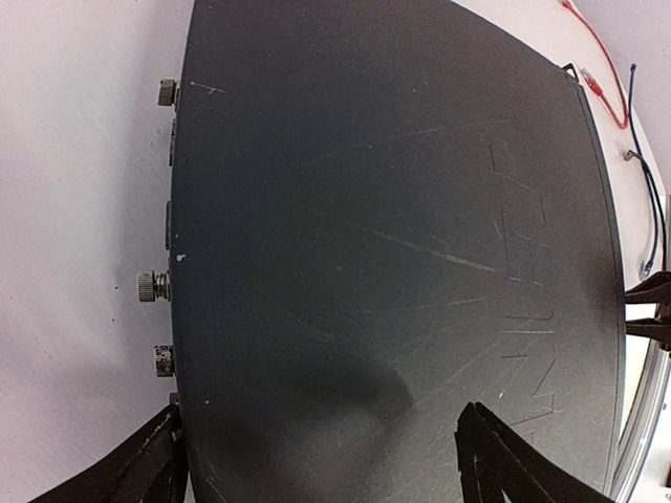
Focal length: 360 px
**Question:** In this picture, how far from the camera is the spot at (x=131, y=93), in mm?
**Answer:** Somewhere near 124 mm.

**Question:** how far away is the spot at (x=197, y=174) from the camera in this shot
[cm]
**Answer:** Estimated at 9.0 cm.

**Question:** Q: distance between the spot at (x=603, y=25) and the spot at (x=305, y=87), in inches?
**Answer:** Looks like 27.6 in.

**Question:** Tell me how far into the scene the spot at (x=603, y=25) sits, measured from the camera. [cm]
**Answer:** 42.9 cm, roughly.

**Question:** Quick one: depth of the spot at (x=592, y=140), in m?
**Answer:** Somewhere near 0.210 m.

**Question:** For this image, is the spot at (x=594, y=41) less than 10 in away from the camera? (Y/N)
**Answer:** N

